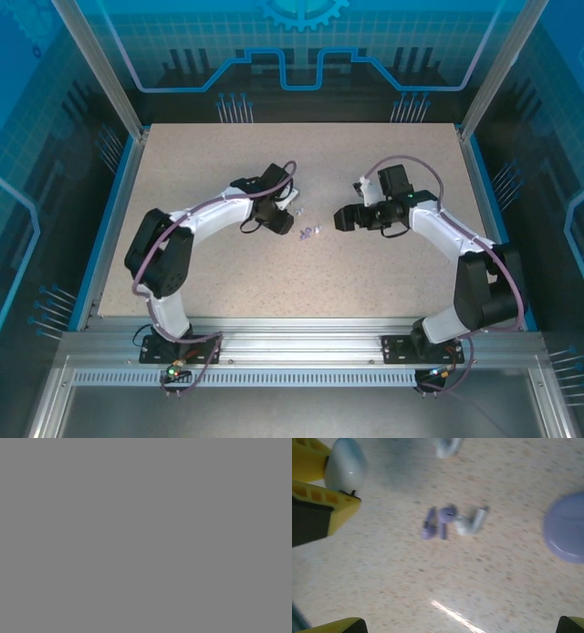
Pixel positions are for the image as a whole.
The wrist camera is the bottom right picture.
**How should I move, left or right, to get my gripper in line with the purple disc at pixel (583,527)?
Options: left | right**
right

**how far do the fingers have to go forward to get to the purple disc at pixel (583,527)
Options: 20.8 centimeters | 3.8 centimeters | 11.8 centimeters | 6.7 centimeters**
6.7 centimeters

